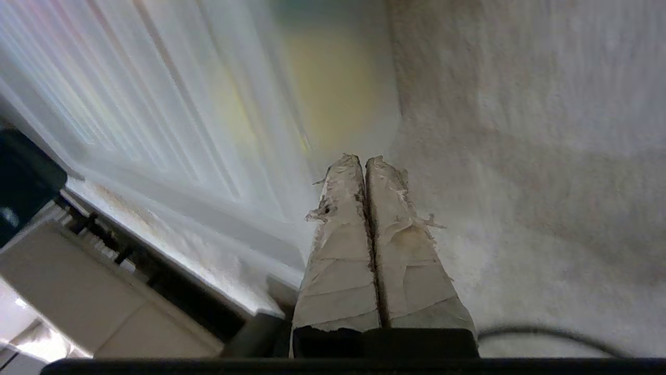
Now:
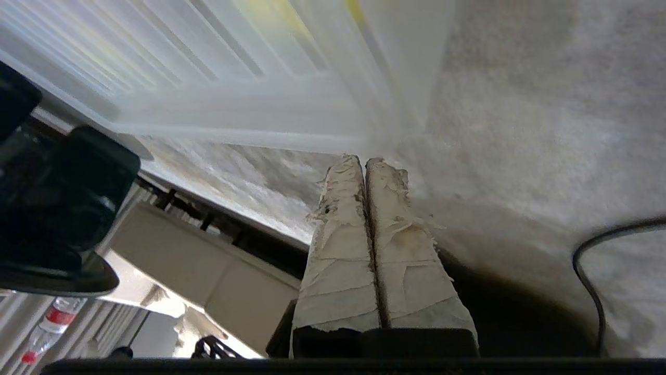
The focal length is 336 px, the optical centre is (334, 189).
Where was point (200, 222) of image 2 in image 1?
[115, 253]
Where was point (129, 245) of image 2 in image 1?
[22, 266]
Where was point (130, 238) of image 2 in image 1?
[26, 258]
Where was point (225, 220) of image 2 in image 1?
[144, 255]
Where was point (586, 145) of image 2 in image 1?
[476, 262]
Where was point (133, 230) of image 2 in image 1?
[32, 251]
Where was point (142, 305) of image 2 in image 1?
[12, 343]
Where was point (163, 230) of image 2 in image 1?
[69, 256]
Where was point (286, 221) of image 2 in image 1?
[214, 270]
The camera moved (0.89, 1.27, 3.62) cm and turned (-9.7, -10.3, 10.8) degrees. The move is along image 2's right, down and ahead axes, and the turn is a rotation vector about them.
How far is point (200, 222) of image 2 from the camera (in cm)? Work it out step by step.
Match in image 1: (115, 253)
Lens distortion: small
Corrected for the turn = (115, 253) rotated by (9.7, 10.3, -10.8) degrees = (205, 223)
Shift in x = 205 - 200 = 5 px, too small to triangulate
Estimated depth ≈ 167.0 cm
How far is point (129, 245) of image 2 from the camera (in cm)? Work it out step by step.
Match in image 1: (22, 266)
Lens distortion: small
Corrected for the turn = (22, 266) rotated by (9.7, 10.3, -10.8) degrees = (138, 245)
Shift in x = 138 - 129 = 9 px, too small to triangulate
Estimated depth ≈ 126.7 cm
